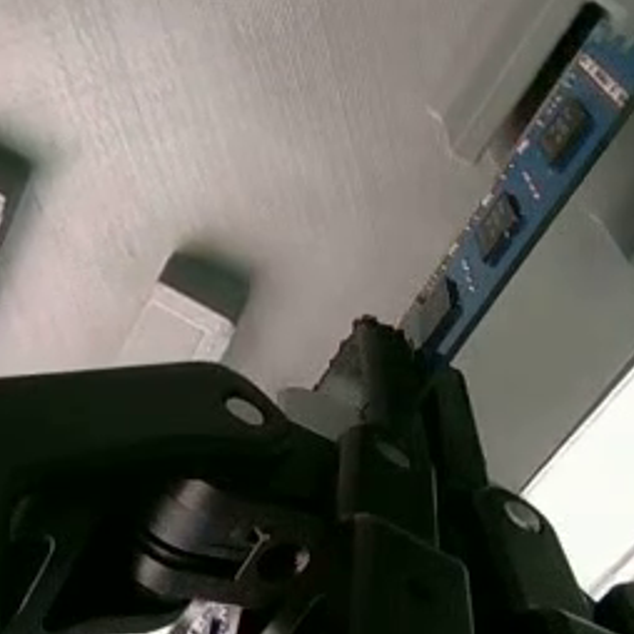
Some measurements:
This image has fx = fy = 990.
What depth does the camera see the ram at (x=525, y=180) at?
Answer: 147 millimetres
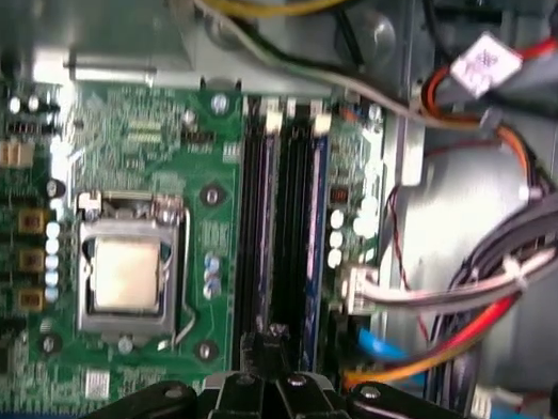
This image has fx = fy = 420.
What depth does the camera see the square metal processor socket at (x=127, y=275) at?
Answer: 196 millimetres
